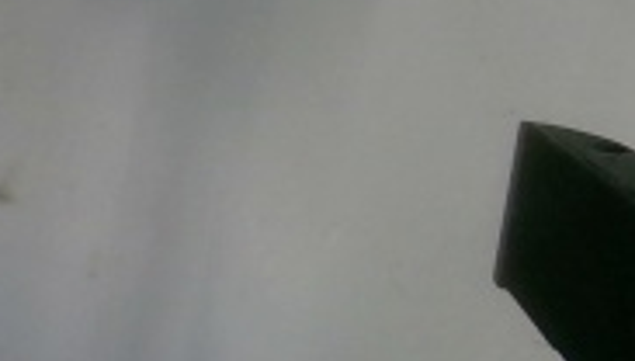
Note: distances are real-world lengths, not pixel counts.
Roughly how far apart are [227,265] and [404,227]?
62 mm

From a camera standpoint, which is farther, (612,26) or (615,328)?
(612,26)

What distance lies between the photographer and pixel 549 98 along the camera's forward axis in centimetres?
26.8

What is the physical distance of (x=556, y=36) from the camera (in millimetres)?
265

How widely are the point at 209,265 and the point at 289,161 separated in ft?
0.151

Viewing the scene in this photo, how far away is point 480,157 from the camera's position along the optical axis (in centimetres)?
26.9

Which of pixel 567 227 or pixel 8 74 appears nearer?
pixel 567 227

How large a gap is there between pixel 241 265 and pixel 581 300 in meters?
0.180

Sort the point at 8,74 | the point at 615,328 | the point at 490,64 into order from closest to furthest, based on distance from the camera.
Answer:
the point at 615,328 < the point at 8,74 < the point at 490,64

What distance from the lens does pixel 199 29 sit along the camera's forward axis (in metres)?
0.249

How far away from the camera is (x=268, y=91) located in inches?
10.07

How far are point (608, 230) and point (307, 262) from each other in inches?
7.21

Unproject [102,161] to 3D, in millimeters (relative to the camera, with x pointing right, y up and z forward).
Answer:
(-74, 6, 253)

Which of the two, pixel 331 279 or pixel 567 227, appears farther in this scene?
pixel 331 279

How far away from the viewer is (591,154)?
9.5 cm

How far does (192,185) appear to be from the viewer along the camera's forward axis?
0.258 m

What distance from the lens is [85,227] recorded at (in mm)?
256

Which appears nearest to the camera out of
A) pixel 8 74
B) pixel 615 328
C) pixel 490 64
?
pixel 615 328

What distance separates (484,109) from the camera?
266 mm

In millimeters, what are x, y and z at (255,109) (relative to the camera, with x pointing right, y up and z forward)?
(-22, 24, 256)

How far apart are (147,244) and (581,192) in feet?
0.622

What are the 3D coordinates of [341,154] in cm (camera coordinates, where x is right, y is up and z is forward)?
(0.7, 0.9, 26.3)
